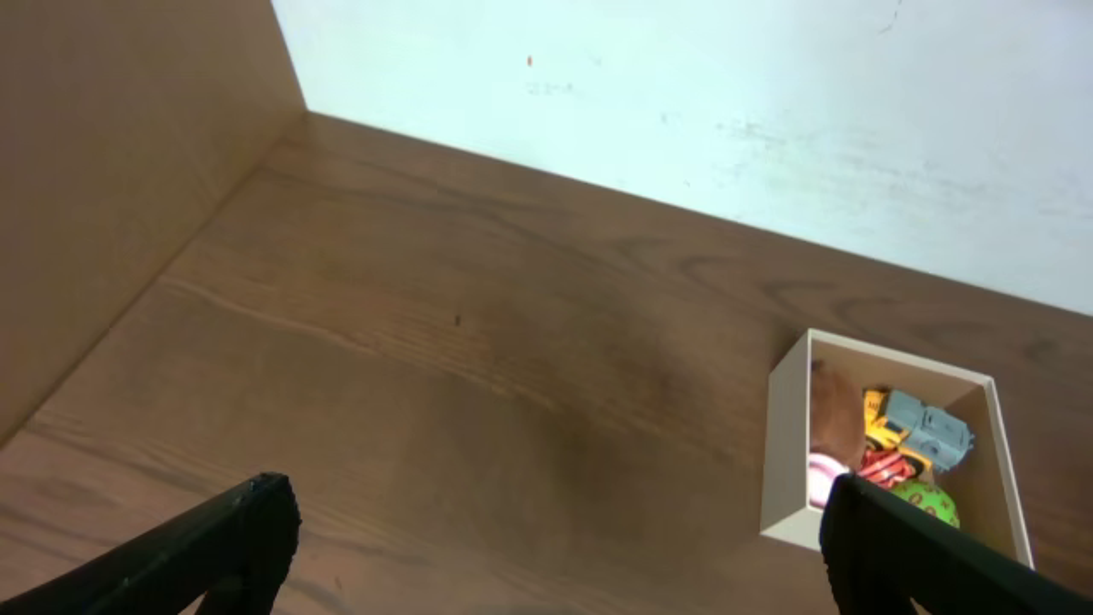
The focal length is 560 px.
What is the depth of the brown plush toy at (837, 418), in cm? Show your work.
Actual size ~ 8.8 cm
Edges: (837, 371), (837, 460)
Size in pixels = 460 - 371 = 89 px
Distance from the camera = focal length * actual size / size in pixels = 560 * 8.8 / 89 = 55.4 cm
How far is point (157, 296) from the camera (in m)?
0.652
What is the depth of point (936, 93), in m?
0.556
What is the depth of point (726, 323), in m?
0.682
